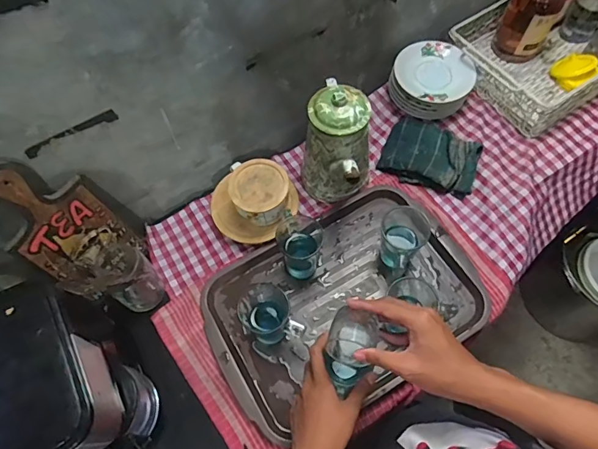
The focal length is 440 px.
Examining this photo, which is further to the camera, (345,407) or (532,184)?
(532,184)

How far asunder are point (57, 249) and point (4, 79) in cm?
25.5

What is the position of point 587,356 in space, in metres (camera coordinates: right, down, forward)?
(0.923, 0.424, 1.406)

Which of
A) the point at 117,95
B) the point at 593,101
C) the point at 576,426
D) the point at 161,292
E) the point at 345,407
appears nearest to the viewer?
the point at 576,426

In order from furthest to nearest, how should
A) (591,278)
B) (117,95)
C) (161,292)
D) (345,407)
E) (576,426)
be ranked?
(591,278) > (161,292) > (117,95) > (345,407) > (576,426)

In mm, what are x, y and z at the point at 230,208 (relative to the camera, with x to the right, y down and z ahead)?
(-123, -28, 788)

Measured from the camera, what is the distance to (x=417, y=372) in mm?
451

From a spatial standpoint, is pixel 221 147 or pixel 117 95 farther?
pixel 221 147

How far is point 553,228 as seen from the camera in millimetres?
848

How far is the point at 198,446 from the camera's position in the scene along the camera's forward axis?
26.08 inches

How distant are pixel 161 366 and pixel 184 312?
9.2 centimetres

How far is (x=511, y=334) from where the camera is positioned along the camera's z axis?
1.429m

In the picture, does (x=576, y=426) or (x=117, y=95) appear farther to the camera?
(x=117, y=95)

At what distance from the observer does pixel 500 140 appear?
834 mm

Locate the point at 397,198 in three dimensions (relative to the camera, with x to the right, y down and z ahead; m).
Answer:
(0.180, -0.047, 0.801)

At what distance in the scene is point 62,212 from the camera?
646 millimetres

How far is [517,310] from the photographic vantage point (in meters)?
1.466

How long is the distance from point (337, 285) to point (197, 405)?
295mm

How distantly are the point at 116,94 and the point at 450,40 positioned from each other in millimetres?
625

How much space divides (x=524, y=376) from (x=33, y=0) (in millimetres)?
1540

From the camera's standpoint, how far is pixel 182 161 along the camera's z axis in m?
0.768

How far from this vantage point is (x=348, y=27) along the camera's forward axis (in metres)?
0.734

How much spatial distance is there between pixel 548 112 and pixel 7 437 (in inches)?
35.41
